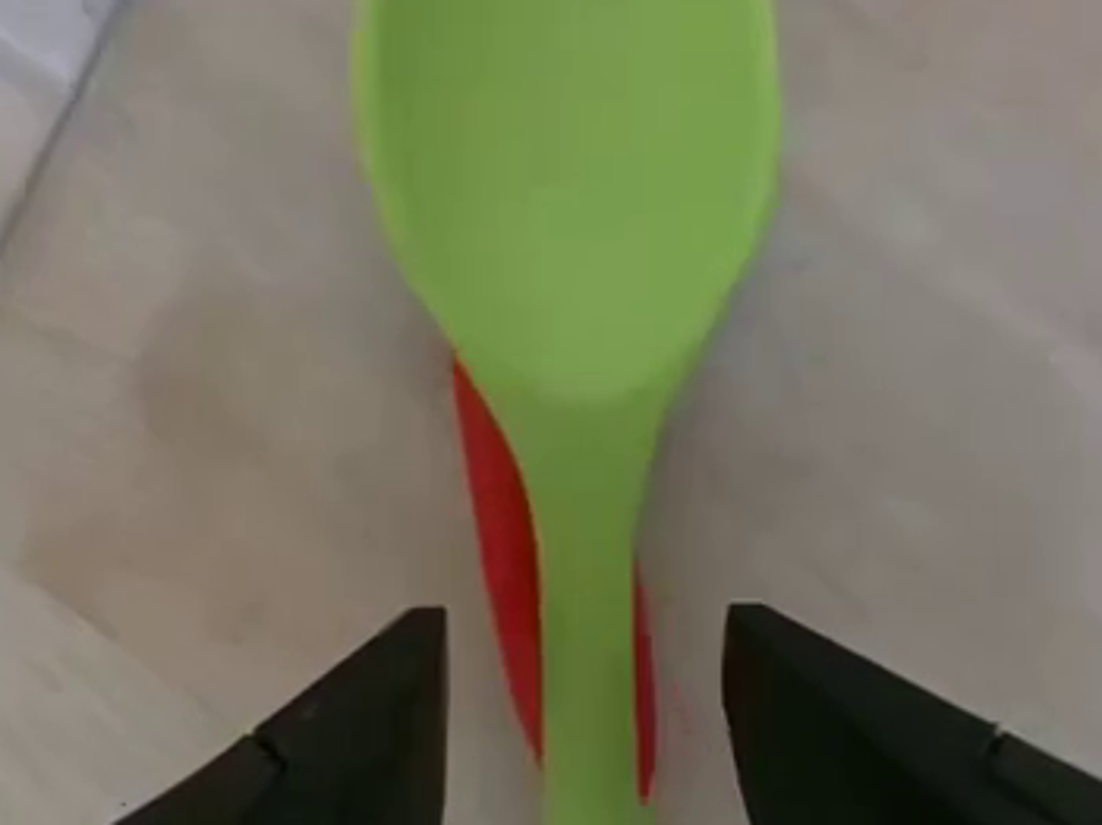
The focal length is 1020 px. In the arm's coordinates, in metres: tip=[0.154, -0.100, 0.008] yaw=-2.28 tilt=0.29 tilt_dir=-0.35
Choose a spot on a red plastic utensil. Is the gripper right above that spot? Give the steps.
Red plastic utensil: at (495, 530)
Going straight down, the gripper lands at: (583, 623)
Error right in the image ~ -0.011 m
Error up in the image ~ 0.011 m
Image right, in the arm's axes = (cos(yaw), sin(yaw)) = (cos(-2.28), sin(-2.28)) = (-0.651, -0.759)
Image up, in the arm's axes = (-sin(yaw), cos(yaw)) = (0.759, -0.651)
Move = error right * image right + error up * image up = -0.011 * (-0.651, -0.759) + 0.011 * (0.759, -0.651) = (0.016, 0.001) m
Target = tip + move = (0.154, -0.100) + (0.016, 0.001) = (0.170, -0.099) m
Length of the move = sqrt(0.016**2 + 0.001**2) = 0.016 m
Lined up (within 0.02 m)? 0.016 < 0.02, so yes
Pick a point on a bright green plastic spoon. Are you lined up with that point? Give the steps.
Bright green plastic spoon: at (565, 89)
Going straight down, the gripper lands at: (583, 623)
Error right in the image ~ -0.003 m
Error up in the image ~ 0.058 m
Image right, in the arm's axes = (cos(yaw), sin(yaw)) = (cos(-2.28), sin(-2.28)) = (-0.651, -0.759)
Image up, in the arm's axes = (-sin(yaw), cos(yaw)) = (0.759, -0.651)
Move = error right * image right + error up * image up = -0.003 * (-0.651, -0.759) + 0.058 * (0.759, -0.651) = (0.046, -0.035) m
Target = tip + move = (0.154, -0.100) + (0.046, -0.035) = (0.200, -0.135) m
Length of the move = sqrt(0.046**2 + (-0.035)**2) = 0.058 m
Lined up (within 0.02 m)? 0.058 >= 0.02, so no
